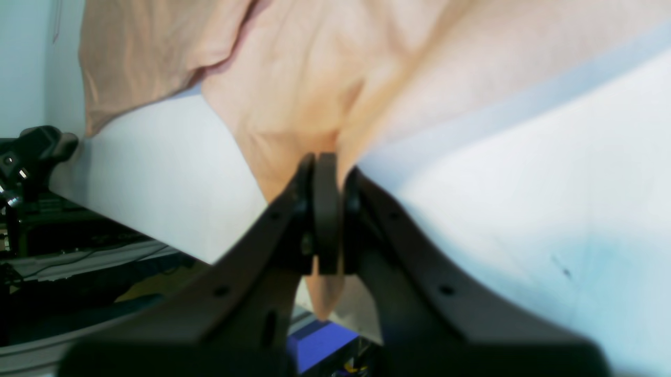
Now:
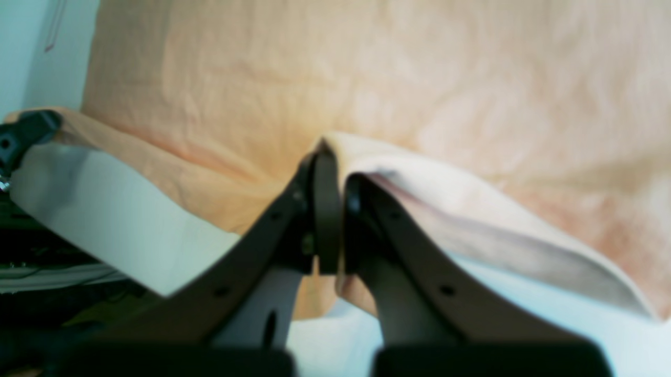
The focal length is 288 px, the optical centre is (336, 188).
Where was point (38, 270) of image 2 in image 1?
[91, 253]
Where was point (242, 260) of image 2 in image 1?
on the gripper
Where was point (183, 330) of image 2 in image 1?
on the gripper
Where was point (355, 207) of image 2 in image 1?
on the gripper
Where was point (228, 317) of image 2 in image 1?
on the gripper
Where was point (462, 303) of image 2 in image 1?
on the gripper
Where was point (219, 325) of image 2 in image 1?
on the gripper
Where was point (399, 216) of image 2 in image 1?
on the gripper
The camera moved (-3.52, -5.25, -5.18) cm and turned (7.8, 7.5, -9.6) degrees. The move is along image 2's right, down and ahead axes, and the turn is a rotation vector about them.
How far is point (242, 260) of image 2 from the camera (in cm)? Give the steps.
In image 1: it moves with the camera, so can't triangulate
Estimated depth ≈ 6.7 cm
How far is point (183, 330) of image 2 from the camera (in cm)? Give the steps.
In image 1: it moves with the camera, so can't triangulate
Estimated depth ≈ 4.9 cm
